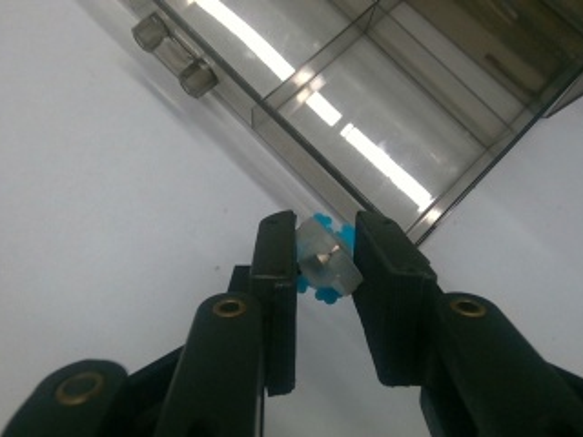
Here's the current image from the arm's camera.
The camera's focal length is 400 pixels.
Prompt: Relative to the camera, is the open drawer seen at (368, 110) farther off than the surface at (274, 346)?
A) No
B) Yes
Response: B

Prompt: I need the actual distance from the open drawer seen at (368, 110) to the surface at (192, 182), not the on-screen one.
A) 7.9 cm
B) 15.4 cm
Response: A

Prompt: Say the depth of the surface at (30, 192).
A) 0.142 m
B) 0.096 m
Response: A

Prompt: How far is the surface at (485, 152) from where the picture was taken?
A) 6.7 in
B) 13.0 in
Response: A

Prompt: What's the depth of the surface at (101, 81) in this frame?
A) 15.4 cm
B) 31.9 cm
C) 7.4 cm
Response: A

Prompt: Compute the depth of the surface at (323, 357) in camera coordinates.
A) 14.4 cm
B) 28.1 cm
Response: A

